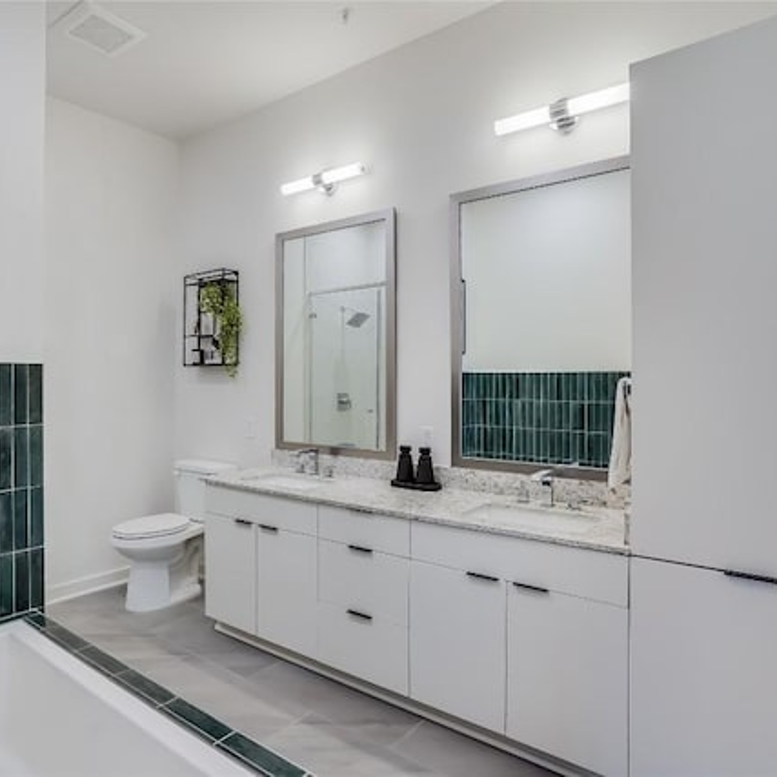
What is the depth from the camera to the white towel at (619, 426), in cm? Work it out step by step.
Opposite edges: (622, 377), (619, 490)
Actual size across the line of sight ~ 37.8 cm
Size in pixels = sqrt((622 - 619)**2 + (490 - 377)**2) = 113 px
Focal length ~ 600 px
Distance from the camera = focal length * actual size / size in pixels = 600 * 37.8 / 113 = 200.7 cm
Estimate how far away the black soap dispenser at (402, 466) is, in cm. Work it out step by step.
Opposite edges: (409, 445), (401, 486)
Actual size across the line of sight ~ 19.2 cm
Size in pixels = sqrt((409 - 401)**2 + (486 - 445)**2) = 42 px
Distance from the camera = focal length * actual size / size in pixels = 600 * 19.2 / 42 = 274.3 cm
